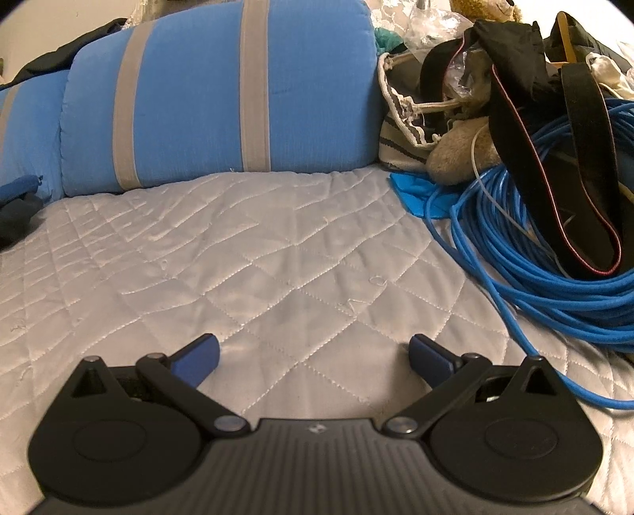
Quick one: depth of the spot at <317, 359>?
0.15 metres.

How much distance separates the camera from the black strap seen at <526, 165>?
0.20 metres.

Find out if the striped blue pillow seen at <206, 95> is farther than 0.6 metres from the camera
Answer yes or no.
No.

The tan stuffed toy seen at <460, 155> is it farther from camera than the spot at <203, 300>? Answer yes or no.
Yes.

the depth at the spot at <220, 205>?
0.31 metres.

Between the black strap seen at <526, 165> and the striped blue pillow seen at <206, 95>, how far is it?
0.41 metres.

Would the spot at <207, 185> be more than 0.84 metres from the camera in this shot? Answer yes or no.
No.

